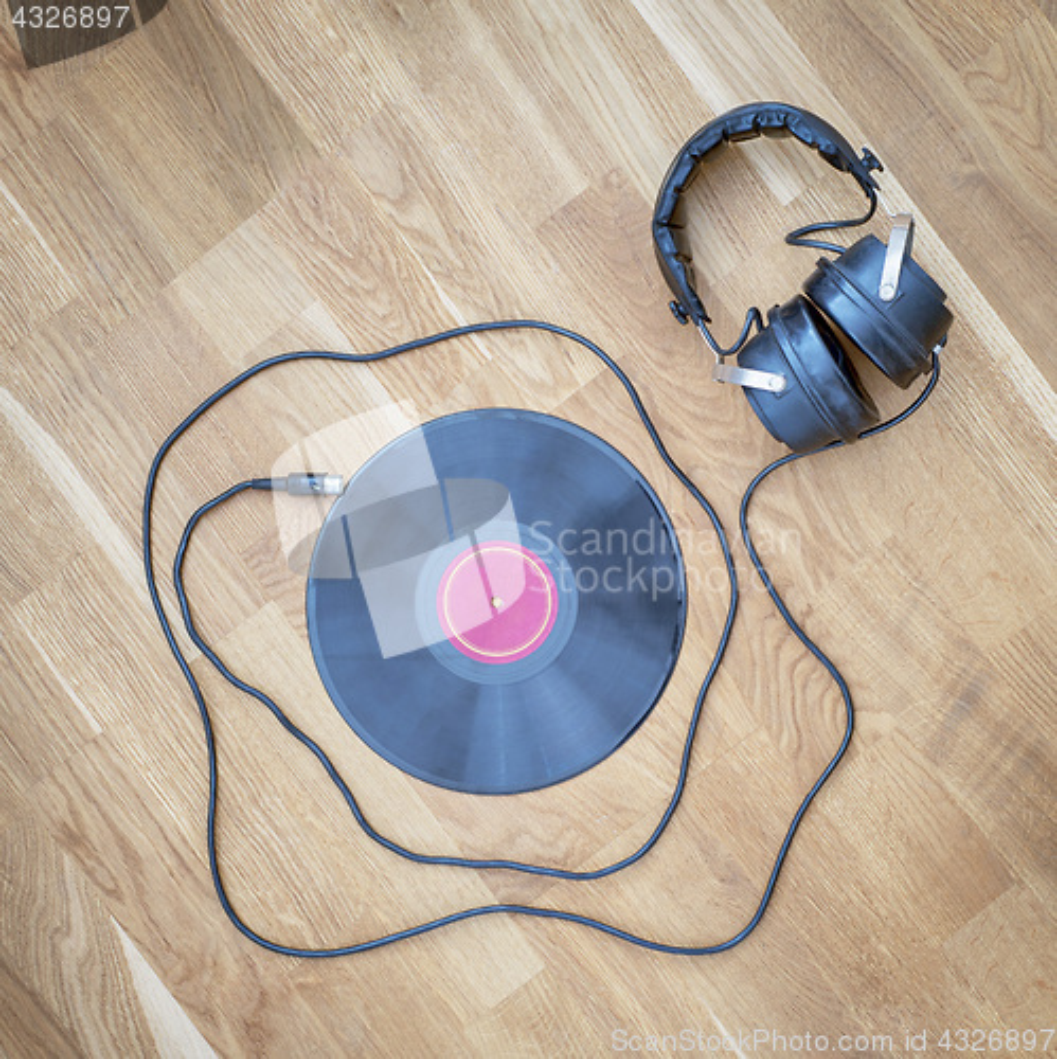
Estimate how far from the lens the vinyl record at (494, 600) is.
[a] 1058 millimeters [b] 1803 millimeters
a

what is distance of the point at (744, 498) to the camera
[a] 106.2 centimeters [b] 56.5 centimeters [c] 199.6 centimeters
a

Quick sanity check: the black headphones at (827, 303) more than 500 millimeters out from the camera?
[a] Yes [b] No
a

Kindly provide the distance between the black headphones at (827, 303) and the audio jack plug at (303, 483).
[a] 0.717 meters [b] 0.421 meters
b

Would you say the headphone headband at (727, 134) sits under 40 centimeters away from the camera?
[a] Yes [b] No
b

